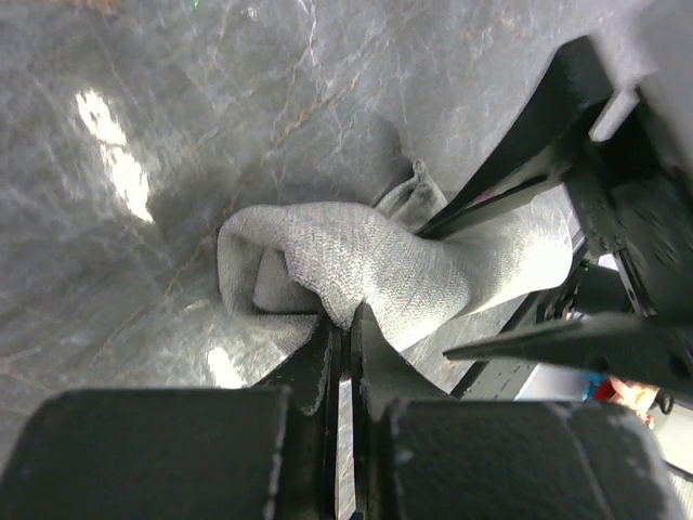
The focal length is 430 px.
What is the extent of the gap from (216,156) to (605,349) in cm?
14.5

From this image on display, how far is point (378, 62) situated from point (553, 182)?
9.6 cm

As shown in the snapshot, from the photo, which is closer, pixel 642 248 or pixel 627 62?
pixel 642 248

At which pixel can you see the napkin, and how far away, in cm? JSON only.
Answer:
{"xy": [368, 261], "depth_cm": 15.1}

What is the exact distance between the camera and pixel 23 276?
0.342 ft

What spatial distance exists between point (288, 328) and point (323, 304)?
0.017m

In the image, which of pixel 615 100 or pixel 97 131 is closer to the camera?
pixel 97 131

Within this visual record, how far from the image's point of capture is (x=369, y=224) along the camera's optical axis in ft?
0.522

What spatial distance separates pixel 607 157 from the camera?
0.154 m

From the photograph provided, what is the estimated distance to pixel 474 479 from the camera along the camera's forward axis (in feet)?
0.097

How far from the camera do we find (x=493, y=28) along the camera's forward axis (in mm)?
233

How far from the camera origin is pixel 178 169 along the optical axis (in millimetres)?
126

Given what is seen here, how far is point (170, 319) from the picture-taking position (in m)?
0.138

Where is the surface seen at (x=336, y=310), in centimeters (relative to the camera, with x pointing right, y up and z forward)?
(-0.5, -1.5, 13.4)

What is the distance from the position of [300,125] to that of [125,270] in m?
0.077

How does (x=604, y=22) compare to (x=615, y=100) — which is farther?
(x=604, y=22)

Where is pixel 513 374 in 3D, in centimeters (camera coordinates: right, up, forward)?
(17.2, -12.0, 45.2)

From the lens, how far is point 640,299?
0.553ft
